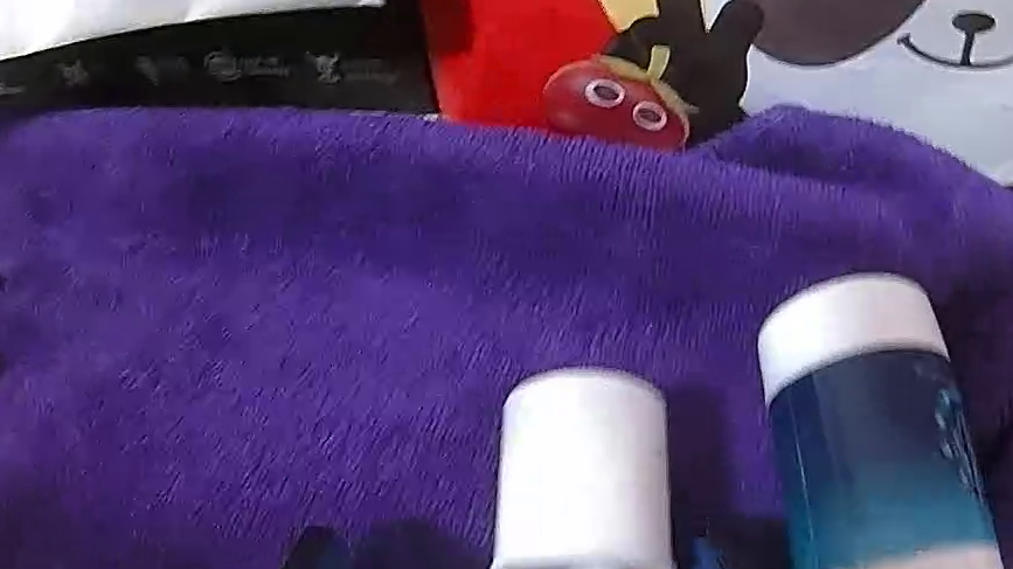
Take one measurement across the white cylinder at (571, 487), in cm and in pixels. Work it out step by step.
Real span ≈ 2.6 cm
Edges: (499, 487), (667, 487)
Span in the image = 667 − 499 = 168 px
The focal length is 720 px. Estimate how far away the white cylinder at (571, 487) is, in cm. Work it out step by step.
Depth = focal length × real span / span in the image = 720 × 2.6 / 168 = 11.1 cm
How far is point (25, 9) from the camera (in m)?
0.12
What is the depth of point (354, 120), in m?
0.14
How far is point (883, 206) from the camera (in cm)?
12.1
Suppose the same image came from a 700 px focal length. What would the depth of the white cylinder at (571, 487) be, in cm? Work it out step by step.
Depth = focal length × real span / span in the image = 700 × 2.6 / 168 = 10.8 cm
